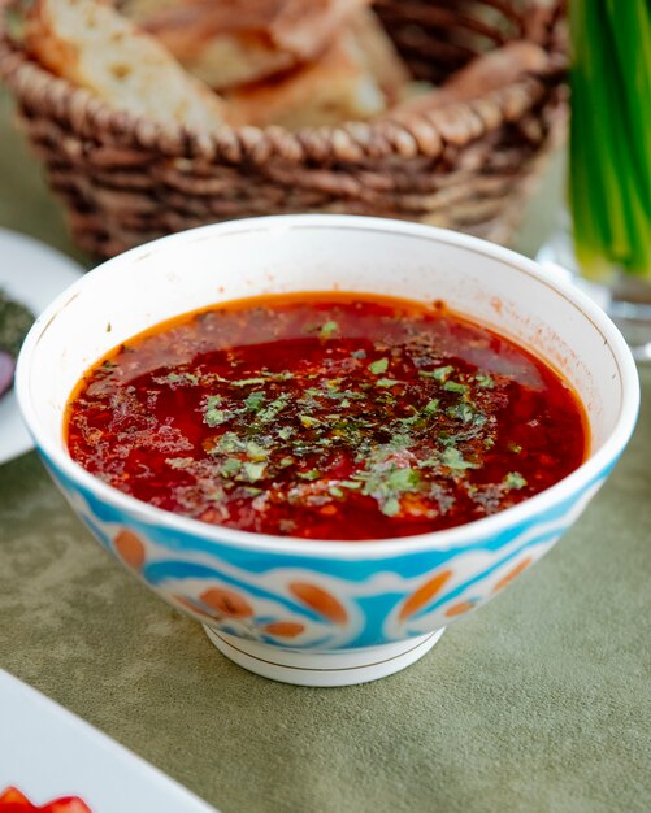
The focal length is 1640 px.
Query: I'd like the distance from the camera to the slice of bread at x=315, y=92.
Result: 61.6 centimeters
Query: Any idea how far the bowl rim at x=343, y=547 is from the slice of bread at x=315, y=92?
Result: 29.2 centimeters
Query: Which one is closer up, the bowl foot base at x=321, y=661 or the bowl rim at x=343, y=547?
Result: The bowl rim
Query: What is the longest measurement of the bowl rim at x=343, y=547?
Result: 14.5 centimeters
